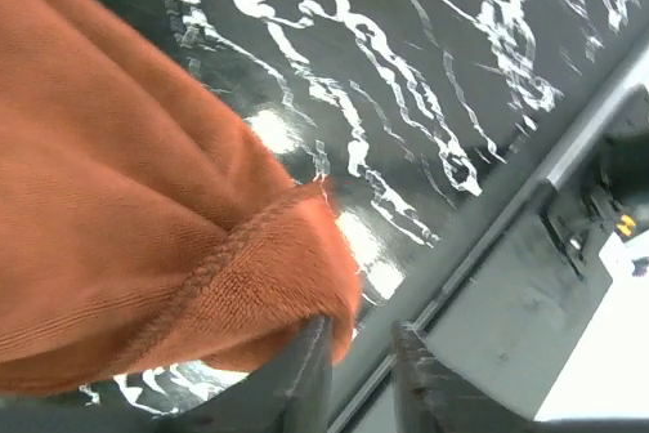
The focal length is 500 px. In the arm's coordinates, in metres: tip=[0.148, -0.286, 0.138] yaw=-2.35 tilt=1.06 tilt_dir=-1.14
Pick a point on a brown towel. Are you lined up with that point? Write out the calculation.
Brown towel: pixel (135, 235)
Where the gripper would land if lowered vertically: (344, 335)
Gap right in the image ≈ -0.049 m
Gap up in the image ≈ 0.039 m
Image right, in the arm's axes = (cos(yaw), sin(yaw)) = (cos(-2.35), sin(-2.35)) = (-0.703, -0.711)
Image up, in the arm's axes = (-sin(yaw), cos(yaw)) = (0.711, -0.703)
Move = gap right · image right + gap up · image up = -0.049 · (-0.703, -0.711) + 0.039 · (0.711, -0.703) = (0.062, 0.007) m
New position = tip + move = (0.148, -0.286) + (0.062, 0.007) = (0.210, -0.279) m
Distance to move = √(0.062² + 0.007²) = 0.062 m
Lined up (within 0.02 m)? 0.062 ≥ 0.02, so no
